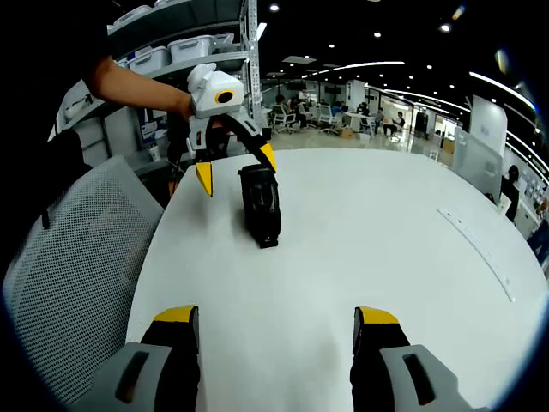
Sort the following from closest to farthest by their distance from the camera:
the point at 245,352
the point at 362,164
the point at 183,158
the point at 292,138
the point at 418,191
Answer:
the point at 245,352 < the point at 418,191 < the point at 362,164 < the point at 183,158 < the point at 292,138

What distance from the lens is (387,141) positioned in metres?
3.75

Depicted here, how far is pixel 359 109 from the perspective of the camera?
14.090ft

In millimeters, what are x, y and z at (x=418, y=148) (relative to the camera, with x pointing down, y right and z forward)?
(-1790, 3576, 3352)

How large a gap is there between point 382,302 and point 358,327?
111 millimetres

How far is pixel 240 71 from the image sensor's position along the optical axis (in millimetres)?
1150

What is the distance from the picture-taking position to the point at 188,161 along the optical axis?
3.349ft

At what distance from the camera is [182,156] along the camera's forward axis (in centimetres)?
98.6

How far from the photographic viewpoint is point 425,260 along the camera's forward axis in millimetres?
194

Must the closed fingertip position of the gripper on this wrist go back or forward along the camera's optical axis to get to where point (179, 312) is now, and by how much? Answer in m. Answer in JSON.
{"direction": "back", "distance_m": 0.041}

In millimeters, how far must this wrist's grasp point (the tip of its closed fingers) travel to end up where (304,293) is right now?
60

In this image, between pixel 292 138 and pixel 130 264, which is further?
pixel 292 138

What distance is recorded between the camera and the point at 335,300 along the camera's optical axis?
16.8 centimetres

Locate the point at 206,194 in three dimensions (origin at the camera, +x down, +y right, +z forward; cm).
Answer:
(-5.0, -15.1, 35.9)

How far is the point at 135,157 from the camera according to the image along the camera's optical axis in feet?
4.15

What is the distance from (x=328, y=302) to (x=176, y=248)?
0.21m

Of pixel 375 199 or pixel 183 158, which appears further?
pixel 183 158

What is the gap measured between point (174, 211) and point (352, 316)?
1.107 feet

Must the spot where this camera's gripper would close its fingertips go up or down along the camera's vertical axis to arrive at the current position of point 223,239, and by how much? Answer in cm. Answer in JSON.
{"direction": "up", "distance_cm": 3.2}

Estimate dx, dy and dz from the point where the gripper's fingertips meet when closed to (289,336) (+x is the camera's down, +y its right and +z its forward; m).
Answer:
(0.046, 0.006, 0.015)

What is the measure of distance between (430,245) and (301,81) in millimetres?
5963

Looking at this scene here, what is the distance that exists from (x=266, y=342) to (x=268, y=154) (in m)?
0.24

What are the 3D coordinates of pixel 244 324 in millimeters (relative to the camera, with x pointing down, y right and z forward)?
(101, -32, 151)

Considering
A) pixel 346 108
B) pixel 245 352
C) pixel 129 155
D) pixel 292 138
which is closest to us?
pixel 245 352

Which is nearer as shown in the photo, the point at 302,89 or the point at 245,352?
the point at 245,352

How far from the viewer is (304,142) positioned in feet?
11.59

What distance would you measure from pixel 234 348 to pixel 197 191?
12.94 inches
